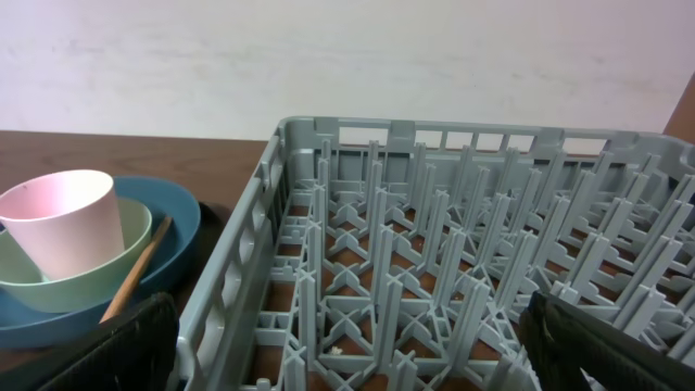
Input: How far is point (x=433, y=320) from me, looking through this camera, in cm?
Output: In this image, the depth of point (x=433, y=320) is roughly 27.5 cm.
Input: Please tell me the depth of point (x=415, y=287) as seen from the camera. Use cm.
Output: The estimated depth of point (x=415, y=287) from the camera is 31.0 cm.
Input: I'd like the distance from the camera to point (x=41, y=134). Use cm.
Output: The photo places point (x=41, y=134) at a depth of 60.1 cm.
Input: Need to know the nearer one: point (x=626, y=171) or point (x=241, y=257).
Output: Between point (x=626, y=171) and point (x=241, y=257), the one closer to the camera is point (x=241, y=257).
Input: Which sits in front relative to the camera, point (x=677, y=292) or point (x=595, y=341)?
Output: Comparing point (x=677, y=292) with point (x=595, y=341), the nearer to the camera is point (x=595, y=341).
Input: How far does point (x=595, y=341) sit from point (x=677, y=292), in cm?
Output: distance from point (x=677, y=292) to point (x=595, y=341) is roughly 36.5 cm
